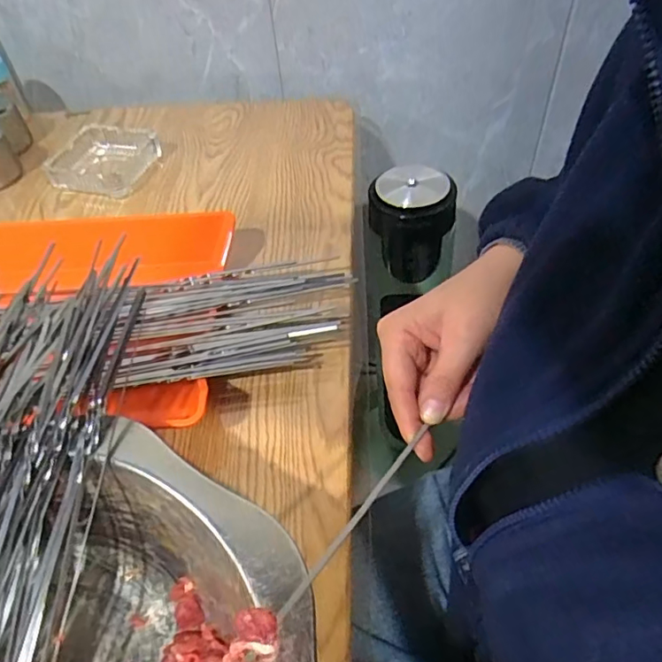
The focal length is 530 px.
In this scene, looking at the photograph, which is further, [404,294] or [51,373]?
[404,294]

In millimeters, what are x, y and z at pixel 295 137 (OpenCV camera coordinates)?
(-47, -256, 702)

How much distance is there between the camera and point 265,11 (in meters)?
0.747

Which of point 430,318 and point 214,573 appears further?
point 430,318

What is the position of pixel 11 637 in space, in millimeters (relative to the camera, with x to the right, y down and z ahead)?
(-173, 167, 289)

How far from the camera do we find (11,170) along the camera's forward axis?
2.098 feet

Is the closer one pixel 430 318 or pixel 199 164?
pixel 430 318

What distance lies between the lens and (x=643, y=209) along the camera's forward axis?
228mm

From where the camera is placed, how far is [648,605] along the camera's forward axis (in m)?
0.189

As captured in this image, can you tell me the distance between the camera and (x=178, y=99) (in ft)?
2.640

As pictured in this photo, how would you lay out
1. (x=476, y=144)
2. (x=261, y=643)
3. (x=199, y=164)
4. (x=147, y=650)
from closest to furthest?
1. (x=261, y=643)
2. (x=147, y=650)
3. (x=199, y=164)
4. (x=476, y=144)

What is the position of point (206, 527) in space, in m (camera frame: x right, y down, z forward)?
(-0.070, 0.110, 0.297)

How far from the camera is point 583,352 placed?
23.8 centimetres

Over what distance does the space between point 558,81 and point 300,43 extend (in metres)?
0.401

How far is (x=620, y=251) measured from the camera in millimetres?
236

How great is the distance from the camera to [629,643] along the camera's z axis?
7.67 inches

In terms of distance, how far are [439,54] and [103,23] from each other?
47.5 centimetres

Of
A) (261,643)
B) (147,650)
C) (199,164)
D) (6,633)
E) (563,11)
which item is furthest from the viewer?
(563,11)

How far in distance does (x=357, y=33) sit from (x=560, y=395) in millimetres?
698

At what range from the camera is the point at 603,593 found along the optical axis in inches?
8.02

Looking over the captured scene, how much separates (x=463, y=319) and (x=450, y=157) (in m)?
0.642

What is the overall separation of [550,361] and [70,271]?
1.497ft

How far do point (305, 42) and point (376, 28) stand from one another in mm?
104
